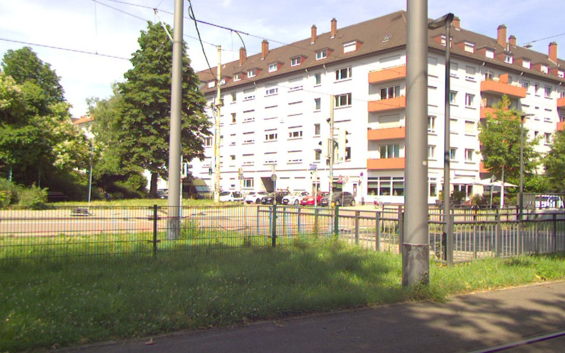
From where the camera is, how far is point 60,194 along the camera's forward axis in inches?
1280

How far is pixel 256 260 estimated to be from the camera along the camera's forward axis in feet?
26.6

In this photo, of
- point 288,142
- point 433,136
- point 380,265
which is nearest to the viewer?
point 380,265

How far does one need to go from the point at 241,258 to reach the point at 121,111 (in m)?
38.8

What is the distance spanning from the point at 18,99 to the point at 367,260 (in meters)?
28.0

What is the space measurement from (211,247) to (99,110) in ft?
151

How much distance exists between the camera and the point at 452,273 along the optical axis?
7.57m

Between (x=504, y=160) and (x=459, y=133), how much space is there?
12.2 metres

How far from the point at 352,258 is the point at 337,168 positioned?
43521 millimetres

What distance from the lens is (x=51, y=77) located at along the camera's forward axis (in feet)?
213

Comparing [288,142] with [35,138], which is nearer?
[35,138]

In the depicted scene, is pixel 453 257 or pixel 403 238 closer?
pixel 403 238

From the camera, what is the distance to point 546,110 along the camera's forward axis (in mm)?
60782

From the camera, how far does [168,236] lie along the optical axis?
1129 cm

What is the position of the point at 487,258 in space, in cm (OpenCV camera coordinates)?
(374, 146, 867)

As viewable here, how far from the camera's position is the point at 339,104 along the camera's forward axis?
2033 inches

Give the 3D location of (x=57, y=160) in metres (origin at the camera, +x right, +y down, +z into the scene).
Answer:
(-15.13, -1.02, 29.70)

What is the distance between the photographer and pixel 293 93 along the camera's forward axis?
56.2 m

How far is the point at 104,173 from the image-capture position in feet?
134

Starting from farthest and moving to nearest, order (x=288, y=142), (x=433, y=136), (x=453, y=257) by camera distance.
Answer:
(x=288, y=142) > (x=433, y=136) > (x=453, y=257)

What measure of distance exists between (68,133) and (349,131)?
2957 cm

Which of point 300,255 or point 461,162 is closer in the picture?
point 300,255

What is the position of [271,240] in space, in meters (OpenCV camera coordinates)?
(-0.29, 1.52, 11.24)
